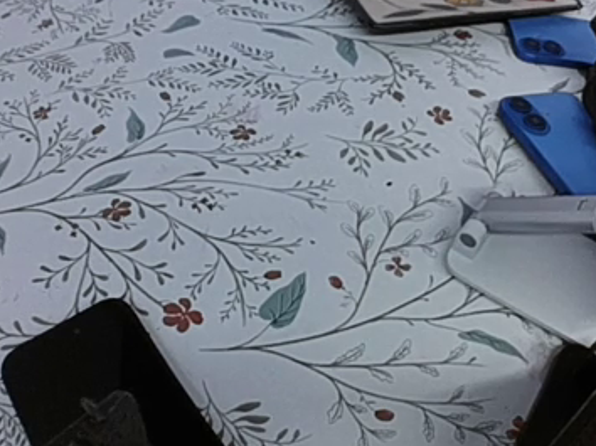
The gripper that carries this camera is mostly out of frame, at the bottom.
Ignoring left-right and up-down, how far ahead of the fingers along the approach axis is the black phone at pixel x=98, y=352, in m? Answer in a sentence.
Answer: Along the gripper's pointing direction, the black phone at pixel x=98, y=352 lies ahead of the fingertips by 0.096 meters.
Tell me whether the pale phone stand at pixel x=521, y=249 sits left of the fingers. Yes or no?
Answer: no
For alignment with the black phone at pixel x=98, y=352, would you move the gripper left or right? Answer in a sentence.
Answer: Compared with the jaws, the black phone at pixel x=98, y=352 is off to the left.
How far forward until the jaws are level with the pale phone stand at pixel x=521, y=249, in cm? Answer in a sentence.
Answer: Looking down the gripper's axis, the fingertips are behind the pale phone stand at pixel x=521, y=249 by 18.4 centimeters.
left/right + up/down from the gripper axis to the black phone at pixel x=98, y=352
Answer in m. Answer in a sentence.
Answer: The alignment correction needed for the black phone at pixel x=98, y=352 in the gripper's own frame is 0.126 meters left and 0.091 meters down.
